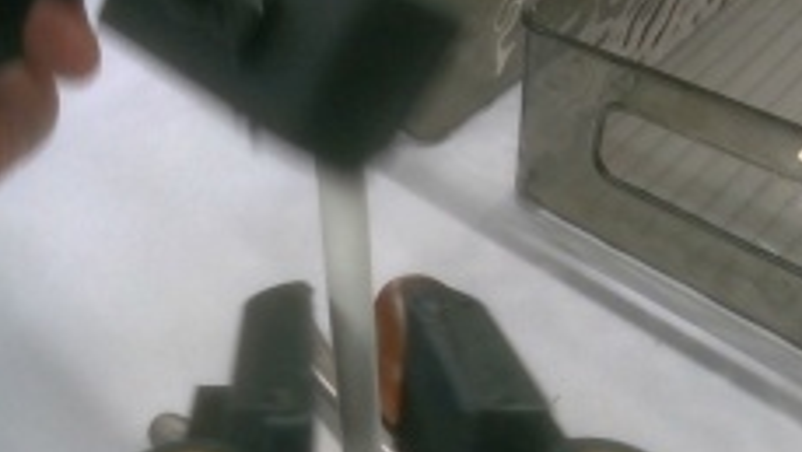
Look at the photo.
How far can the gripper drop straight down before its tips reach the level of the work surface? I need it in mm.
128 millimetres
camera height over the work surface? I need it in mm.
221 millimetres
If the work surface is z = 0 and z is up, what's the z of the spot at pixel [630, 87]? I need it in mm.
70 millimetres
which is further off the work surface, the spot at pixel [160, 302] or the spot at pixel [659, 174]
the spot at pixel [659, 174]
